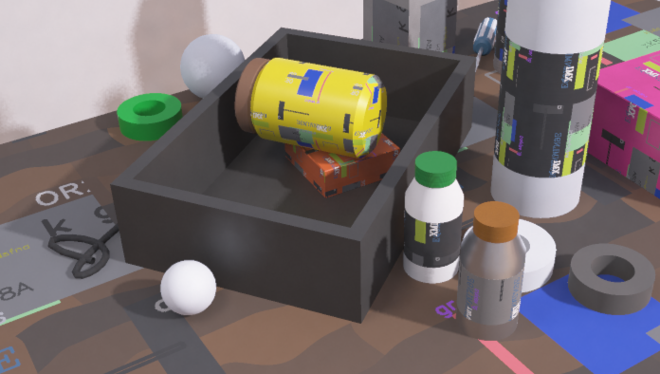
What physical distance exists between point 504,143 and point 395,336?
0.196m

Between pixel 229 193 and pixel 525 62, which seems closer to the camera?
pixel 525 62

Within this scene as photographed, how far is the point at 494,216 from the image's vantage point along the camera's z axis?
0.601m

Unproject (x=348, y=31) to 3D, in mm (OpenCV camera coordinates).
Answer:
(29, -240, 1413)

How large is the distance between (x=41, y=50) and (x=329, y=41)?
18.22 inches

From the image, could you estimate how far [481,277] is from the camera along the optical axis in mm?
609

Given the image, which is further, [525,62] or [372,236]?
[525,62]

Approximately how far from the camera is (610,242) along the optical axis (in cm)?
72.7

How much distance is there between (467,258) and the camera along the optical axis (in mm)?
610

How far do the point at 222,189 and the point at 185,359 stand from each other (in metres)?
0.206

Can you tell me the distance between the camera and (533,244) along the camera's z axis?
2.286 ft

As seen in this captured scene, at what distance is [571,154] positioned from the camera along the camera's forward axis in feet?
2.384

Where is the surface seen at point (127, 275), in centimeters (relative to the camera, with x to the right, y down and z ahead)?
(-15.7, 6.9, 70.9)

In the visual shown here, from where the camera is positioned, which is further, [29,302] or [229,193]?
[229,193]

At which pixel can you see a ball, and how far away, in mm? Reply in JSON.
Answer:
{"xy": [188, 288], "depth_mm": 644}

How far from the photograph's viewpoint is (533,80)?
0.692 metres

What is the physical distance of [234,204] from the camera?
654 millimetres

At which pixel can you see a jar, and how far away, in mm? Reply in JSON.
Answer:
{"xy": [311, 105], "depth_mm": 749}

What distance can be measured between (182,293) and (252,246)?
0.197ft
